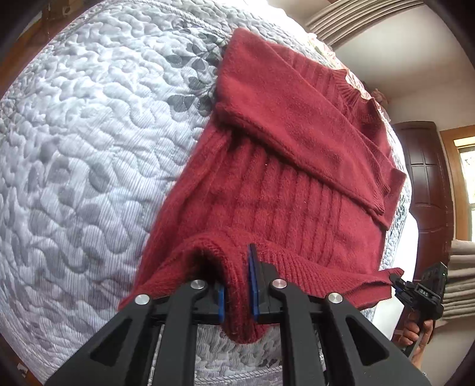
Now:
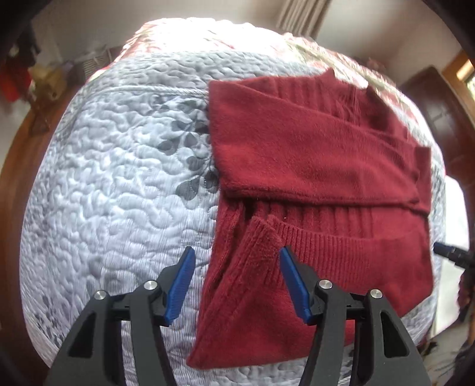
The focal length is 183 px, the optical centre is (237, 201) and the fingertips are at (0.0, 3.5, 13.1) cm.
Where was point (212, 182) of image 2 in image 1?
[206, 106]
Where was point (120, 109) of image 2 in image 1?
[143, 18]
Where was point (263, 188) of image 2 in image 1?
[257, 124]
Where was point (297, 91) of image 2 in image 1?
[309, 71]
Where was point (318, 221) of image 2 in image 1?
[295, 182]
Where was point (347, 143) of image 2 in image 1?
[337, 130]
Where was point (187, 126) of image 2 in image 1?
[201, 53]
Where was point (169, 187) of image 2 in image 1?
[163, 93]
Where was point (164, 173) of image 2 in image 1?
[163, 80]
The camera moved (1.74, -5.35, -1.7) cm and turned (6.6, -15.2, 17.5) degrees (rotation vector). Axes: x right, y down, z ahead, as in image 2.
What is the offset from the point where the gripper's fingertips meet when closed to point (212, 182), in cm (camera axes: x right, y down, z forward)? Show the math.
In image 1: (206, 106)
Lens distortion: too large to triangulate
Depth by eye ≈ 21.4 cm
Right of the camera = (x - centre x) · depth / focal length = (212 - 237) · 21.4 / 183 = -2.9 cm
Down from the camera = (y - centre y) · depth / focal length = (182 - 201) · 21.4 / 183 = -2.2 cm
From the fingertips = (right, down, depth) - fingertips = (-2.9, -2.2, 21.4) - (0.0, 3.5, 13.1) = (-2.9, -5.7, 8.3) cm
Is that point where the fingertips would close? no
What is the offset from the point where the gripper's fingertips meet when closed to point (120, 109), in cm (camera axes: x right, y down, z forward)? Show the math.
In image 1: (143, 18)
Lens distortion: too large to triangulate
Depth by eye ≈ 20.8 cm
Right of the camera ≈ -17.6 cm
Down from the camera ≈ -13.9 cm
From the fingertips = (right, down, depth) - fingertips = (-17.6, -13.9, 20.8) - (0.0, 3.5, 13.1) = (-17.6, -17.4, 7.7) cm
Is that point where the fingertips would close? no
